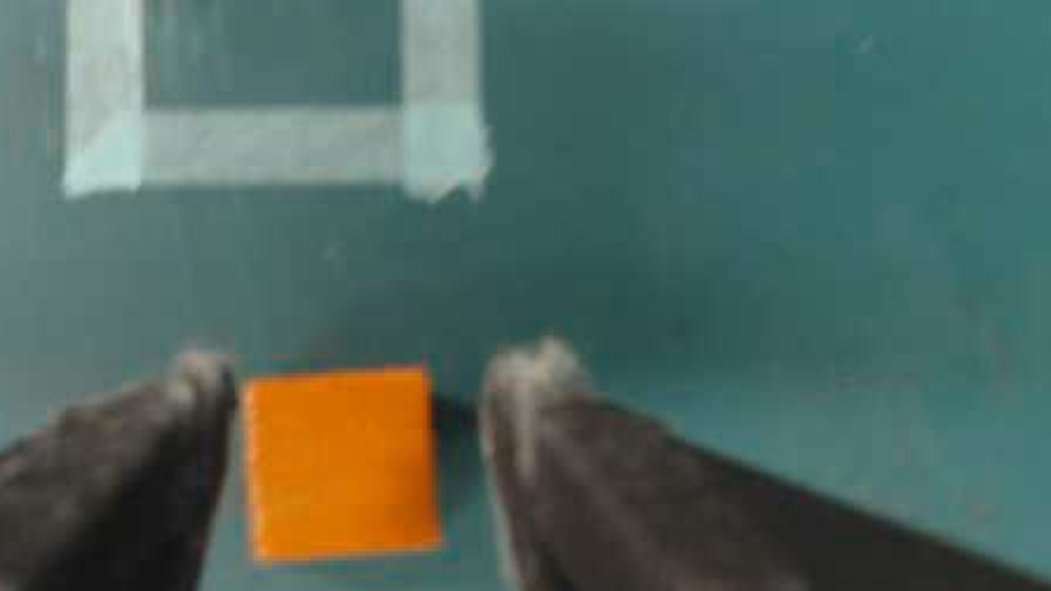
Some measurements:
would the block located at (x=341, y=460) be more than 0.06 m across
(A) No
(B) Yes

A

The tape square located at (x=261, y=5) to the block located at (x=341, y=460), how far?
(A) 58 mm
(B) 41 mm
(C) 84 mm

C

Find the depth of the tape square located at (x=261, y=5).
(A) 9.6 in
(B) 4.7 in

A

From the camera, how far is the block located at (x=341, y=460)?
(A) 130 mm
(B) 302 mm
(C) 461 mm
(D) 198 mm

D

